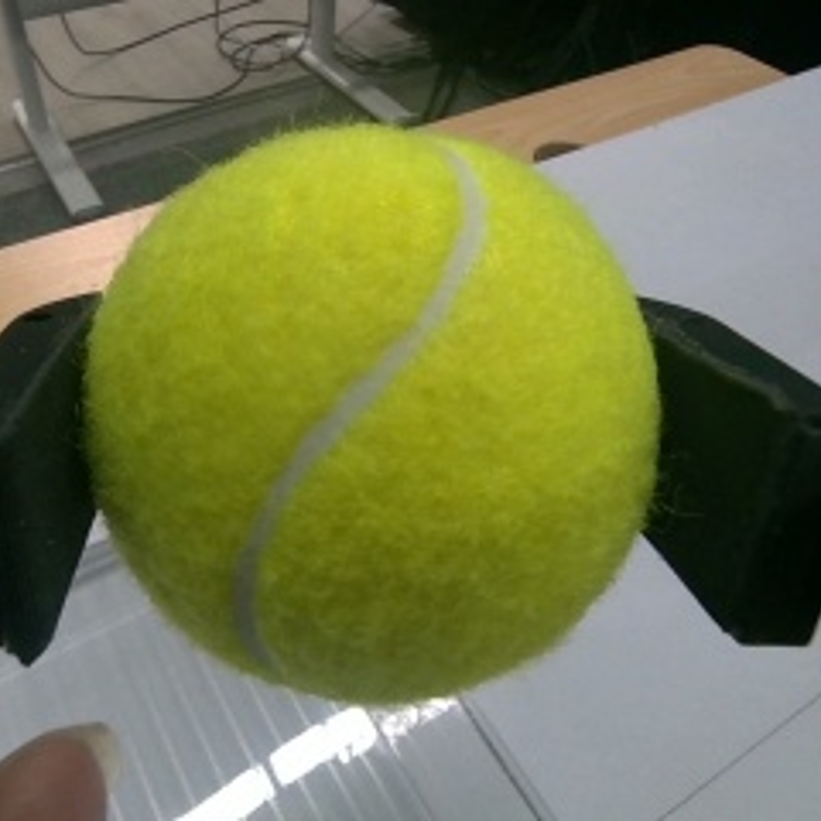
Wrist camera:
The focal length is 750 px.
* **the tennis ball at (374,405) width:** 0.068 m.
